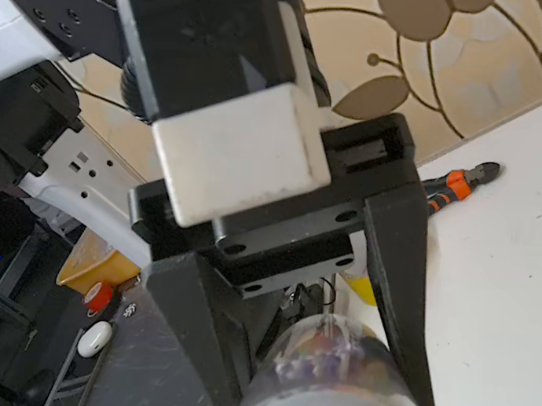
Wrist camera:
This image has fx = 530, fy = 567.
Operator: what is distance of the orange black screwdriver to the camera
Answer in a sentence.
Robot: The camera sees the orange black screwdriver at a depth of 0.627 metres.
